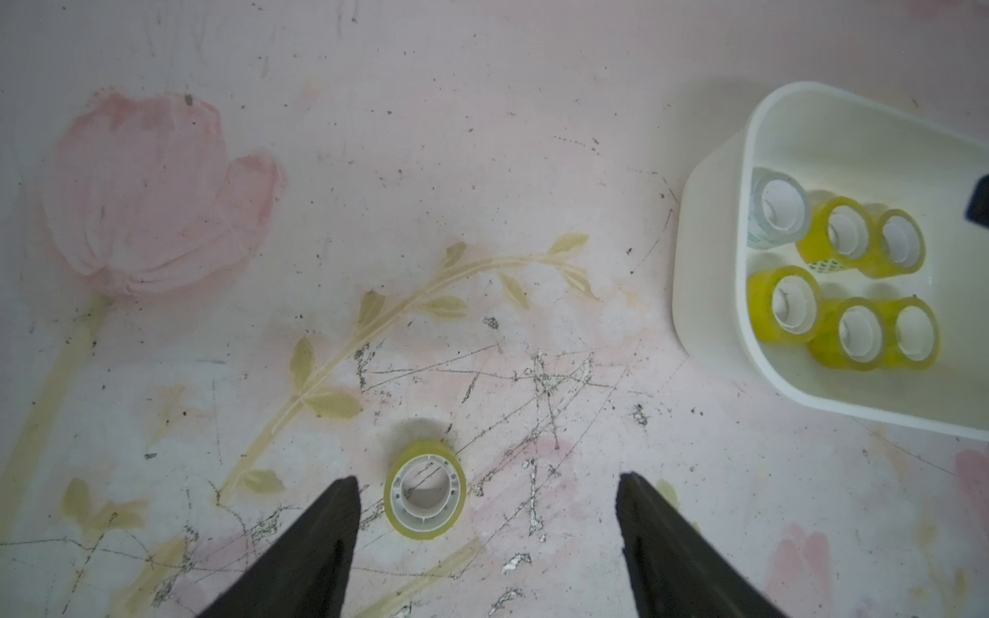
Operator: How far off are the gripper fingertips from the yellow roll at [784, 292]?
Robot: 0.262 metres
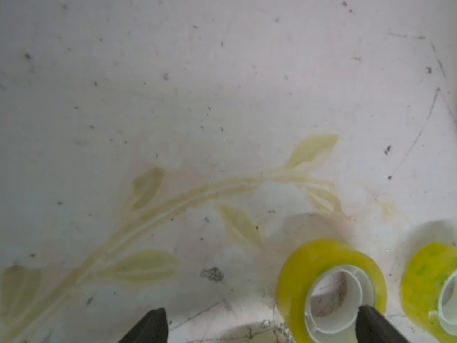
Operator: How far off are the gripper fingertips from the yellow roll at [324, 337]?
Robot: 0.036 metres
